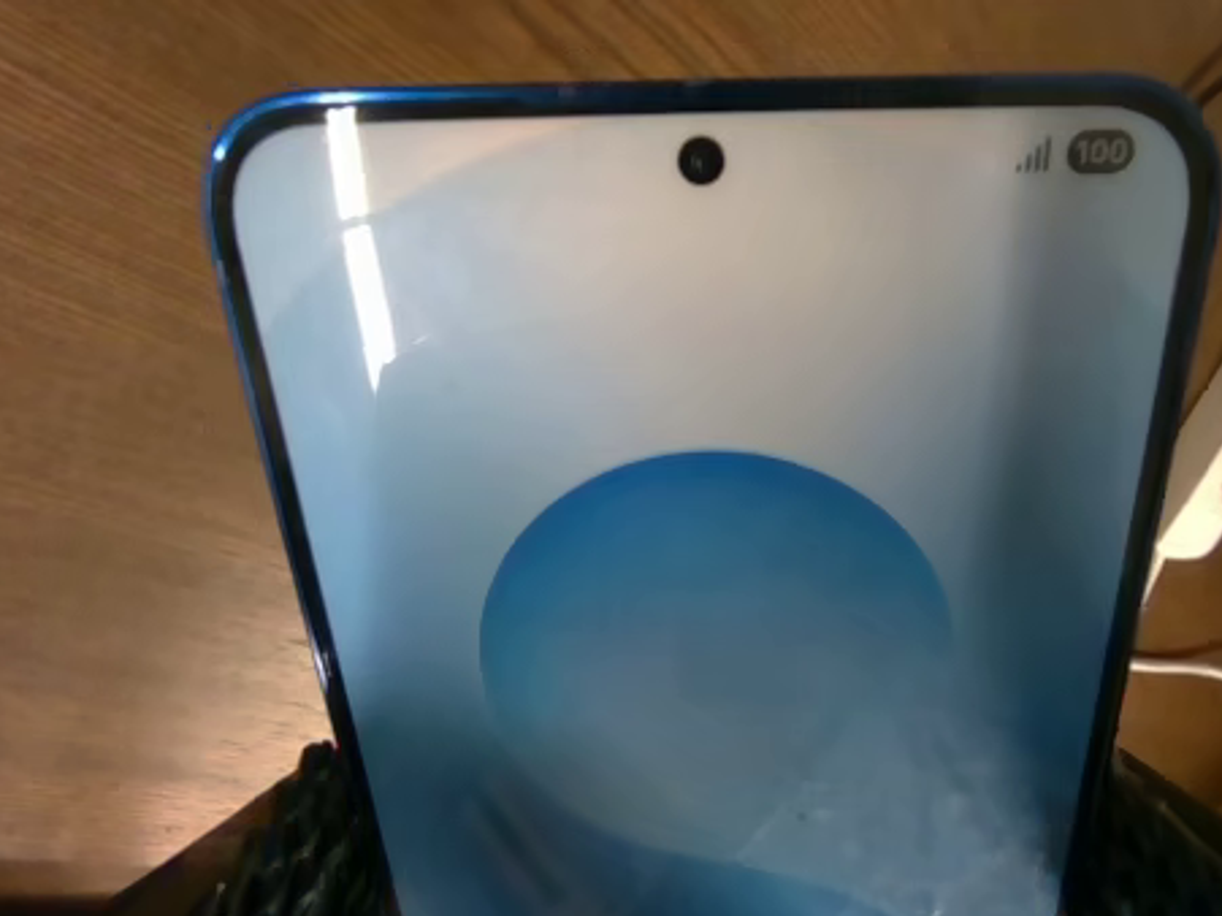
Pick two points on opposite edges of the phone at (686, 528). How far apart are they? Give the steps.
True size: about 7.3 cm
Edge pixels: (286, 533), (1153, 524)
Apparent size = sqrt((1153 - 286)^2 + (533 - 524)^2) = 867 px
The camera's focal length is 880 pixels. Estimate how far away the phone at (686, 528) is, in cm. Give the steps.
Depth = focal length * true size / apparent size = 880 * 7.3 / 867 = 7.4 cm
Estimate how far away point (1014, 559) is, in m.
0.075
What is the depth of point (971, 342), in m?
0.068
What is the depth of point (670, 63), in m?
0.248
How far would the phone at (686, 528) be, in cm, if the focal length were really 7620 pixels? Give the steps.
Depth = focal length * true size / apparent size = 7620 * 7.3 / 867 = 64.2 cm
